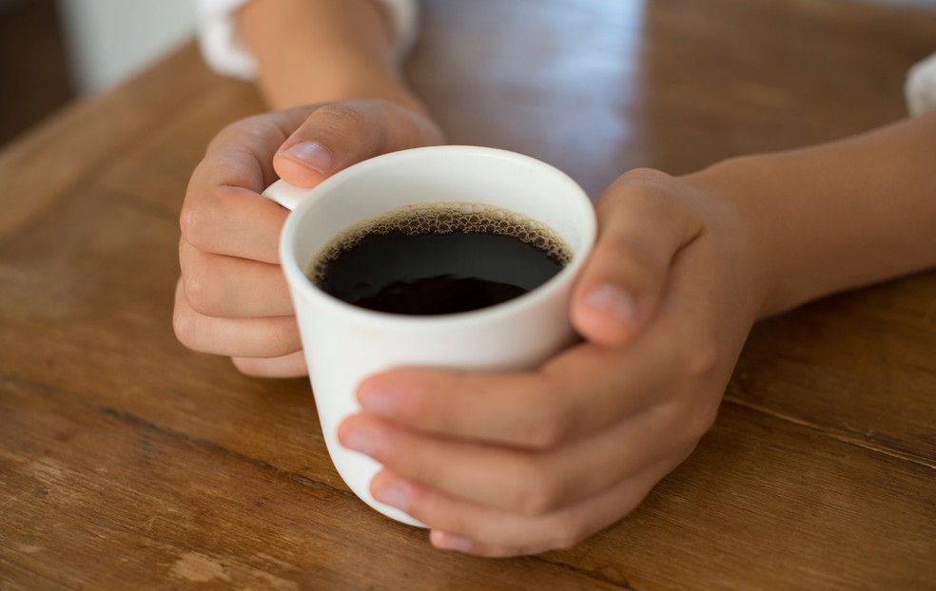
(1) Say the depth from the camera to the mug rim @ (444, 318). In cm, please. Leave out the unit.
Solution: 33.2
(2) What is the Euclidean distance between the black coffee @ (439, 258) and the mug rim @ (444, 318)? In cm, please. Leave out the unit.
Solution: 6.4
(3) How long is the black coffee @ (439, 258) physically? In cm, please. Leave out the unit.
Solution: 7.7
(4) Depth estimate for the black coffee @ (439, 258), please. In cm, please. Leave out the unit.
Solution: 39.3
